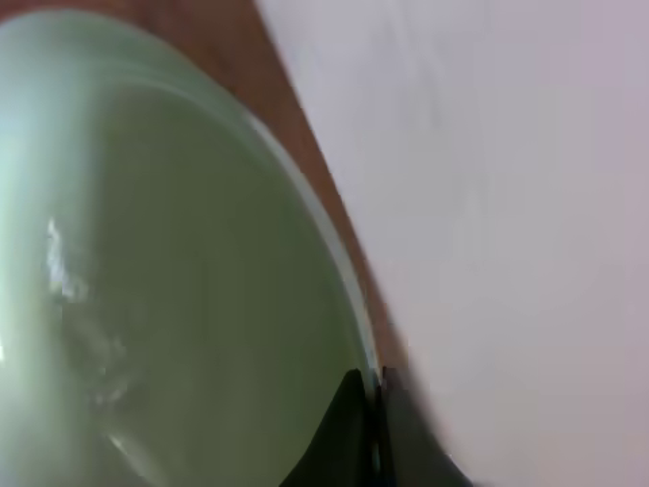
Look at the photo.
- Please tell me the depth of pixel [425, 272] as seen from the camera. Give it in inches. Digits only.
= 19.9
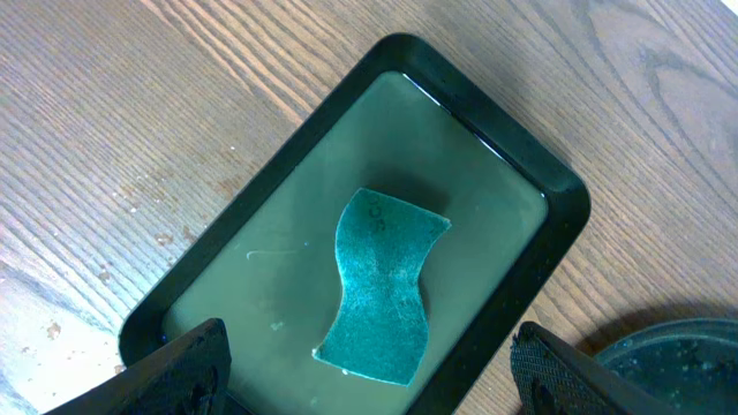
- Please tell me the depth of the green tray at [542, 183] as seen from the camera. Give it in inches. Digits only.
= 11.3
